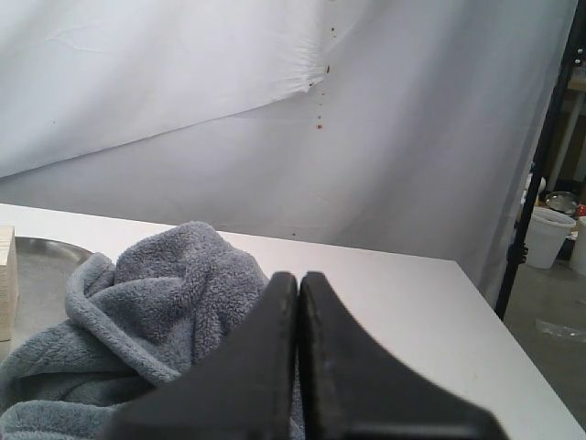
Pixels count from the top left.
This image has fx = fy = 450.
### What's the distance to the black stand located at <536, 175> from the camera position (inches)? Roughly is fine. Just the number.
37

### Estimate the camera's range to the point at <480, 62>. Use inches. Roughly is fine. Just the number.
36

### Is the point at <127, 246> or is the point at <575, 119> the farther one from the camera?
point at <575, 119>

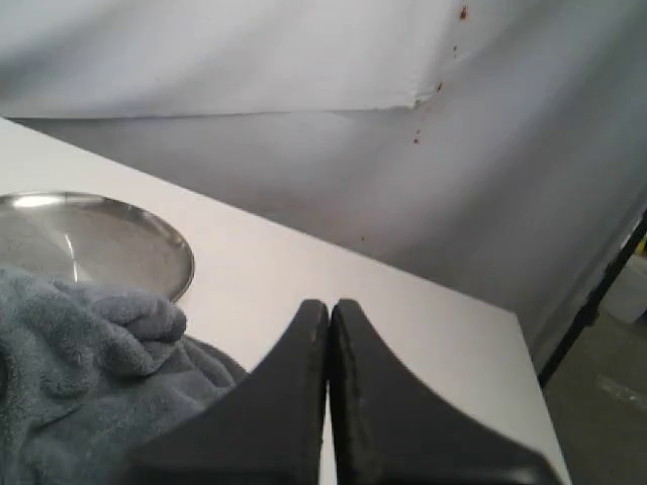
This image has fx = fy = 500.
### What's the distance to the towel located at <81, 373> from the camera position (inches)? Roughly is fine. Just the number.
14

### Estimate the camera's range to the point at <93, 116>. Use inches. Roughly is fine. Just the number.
41

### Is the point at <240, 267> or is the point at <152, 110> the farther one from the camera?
point at <152, 110>

